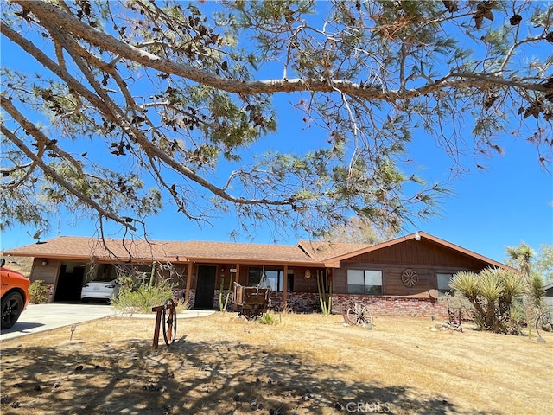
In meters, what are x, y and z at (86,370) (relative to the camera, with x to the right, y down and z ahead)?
(-2.39, 2.05, 4.12)

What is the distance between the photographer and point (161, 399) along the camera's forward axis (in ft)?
10.7

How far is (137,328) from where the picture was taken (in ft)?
25.5

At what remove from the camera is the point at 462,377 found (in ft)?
15.9

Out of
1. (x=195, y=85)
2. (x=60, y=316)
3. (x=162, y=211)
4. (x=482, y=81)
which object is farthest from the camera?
(x=60, y=316)

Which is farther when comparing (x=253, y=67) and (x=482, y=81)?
(x=253, y=67)

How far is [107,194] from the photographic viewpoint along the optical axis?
518cm

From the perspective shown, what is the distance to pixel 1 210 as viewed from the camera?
4859 millimetres

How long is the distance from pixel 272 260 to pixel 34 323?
8.37 m

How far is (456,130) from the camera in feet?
10.8

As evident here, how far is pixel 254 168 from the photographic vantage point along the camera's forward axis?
4.17 m

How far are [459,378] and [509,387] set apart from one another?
604 mm

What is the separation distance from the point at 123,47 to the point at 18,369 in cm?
399

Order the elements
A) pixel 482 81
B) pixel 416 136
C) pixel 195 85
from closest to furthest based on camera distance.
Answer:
pixel 482 81 < pixel 416 136 < pixel 195 85

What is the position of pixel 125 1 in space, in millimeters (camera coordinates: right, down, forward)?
(-1777, -2428, 3850)

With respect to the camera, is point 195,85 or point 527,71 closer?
point 527,71

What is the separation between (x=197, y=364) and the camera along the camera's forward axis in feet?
15.6

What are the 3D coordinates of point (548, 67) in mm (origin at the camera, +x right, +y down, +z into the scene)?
(2245, -1160, 2699)

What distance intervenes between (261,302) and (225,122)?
7.27 metres

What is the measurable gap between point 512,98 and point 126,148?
4425 mm

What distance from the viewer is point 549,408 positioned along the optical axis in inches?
148

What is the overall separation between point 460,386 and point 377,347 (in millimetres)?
2398

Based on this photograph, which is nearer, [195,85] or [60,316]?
[195,85]
